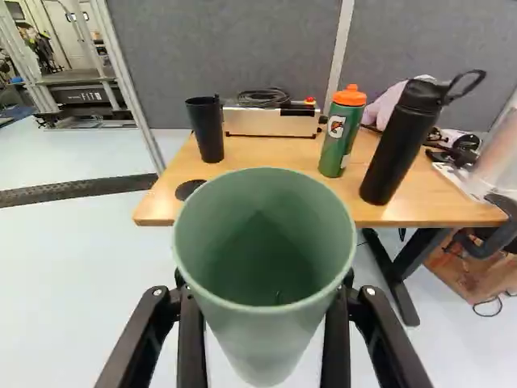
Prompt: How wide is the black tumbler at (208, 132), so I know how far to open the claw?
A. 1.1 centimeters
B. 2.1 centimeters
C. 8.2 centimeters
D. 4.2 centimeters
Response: C

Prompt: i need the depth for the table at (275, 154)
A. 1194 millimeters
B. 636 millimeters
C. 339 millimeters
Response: B

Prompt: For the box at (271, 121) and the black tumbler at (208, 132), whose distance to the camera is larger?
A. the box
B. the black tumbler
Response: A

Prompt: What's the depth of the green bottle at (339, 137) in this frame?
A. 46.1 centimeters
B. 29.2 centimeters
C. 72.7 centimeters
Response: A

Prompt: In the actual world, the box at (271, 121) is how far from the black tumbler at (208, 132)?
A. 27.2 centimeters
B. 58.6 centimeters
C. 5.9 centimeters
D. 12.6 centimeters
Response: A

